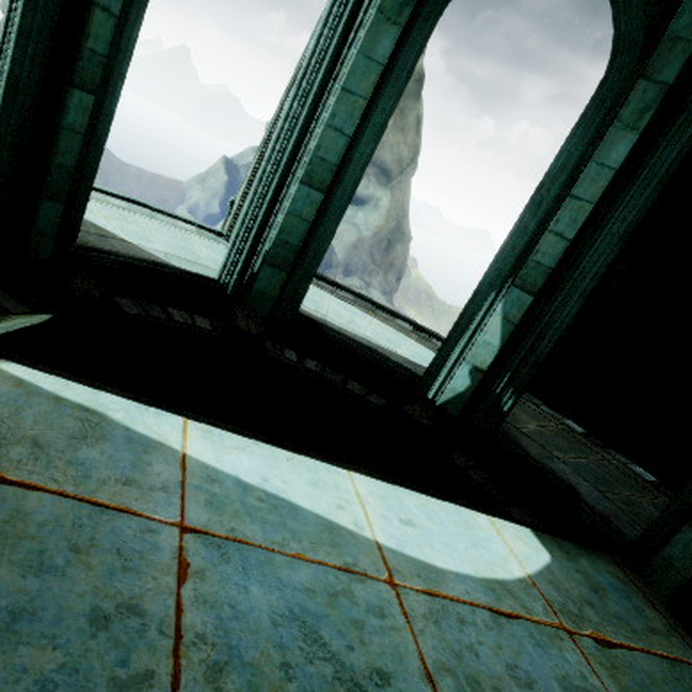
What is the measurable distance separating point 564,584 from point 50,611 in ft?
14.9

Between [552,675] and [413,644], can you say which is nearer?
[413,644]

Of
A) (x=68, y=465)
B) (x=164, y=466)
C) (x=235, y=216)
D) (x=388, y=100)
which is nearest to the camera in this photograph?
(x=68, y=465)

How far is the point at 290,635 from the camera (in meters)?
3.18

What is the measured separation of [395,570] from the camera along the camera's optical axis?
4291 mm

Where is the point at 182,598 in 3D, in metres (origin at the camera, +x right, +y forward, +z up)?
(-0.92, 3.00, -1.42)

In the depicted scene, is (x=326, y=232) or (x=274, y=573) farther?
(x=326, y=232)

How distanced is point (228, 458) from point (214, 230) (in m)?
8.17

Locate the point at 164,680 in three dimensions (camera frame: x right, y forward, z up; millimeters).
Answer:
(-866, 2518, -1594)

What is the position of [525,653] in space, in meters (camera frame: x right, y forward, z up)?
(1.24, 4.17, -2.20)

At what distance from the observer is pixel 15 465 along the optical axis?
3239mm

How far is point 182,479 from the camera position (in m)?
3.96

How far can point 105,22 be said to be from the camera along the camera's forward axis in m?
5.62

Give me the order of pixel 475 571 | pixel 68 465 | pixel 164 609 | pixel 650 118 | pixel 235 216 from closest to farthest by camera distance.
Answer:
pixel 164 609, pixel 68 465, pixel 475 571, pixel 650 118, pixel 235 216

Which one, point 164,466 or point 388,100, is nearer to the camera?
point 164,466

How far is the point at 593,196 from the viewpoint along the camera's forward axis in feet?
24.8

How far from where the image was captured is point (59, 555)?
282 centimetres

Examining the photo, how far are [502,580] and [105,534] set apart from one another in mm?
3365

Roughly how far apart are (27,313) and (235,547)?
3.95 metres

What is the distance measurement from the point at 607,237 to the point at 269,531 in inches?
231

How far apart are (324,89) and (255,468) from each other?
17.9ft

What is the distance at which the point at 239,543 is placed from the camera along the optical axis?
3.66 m

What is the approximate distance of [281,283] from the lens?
8305 millimetres
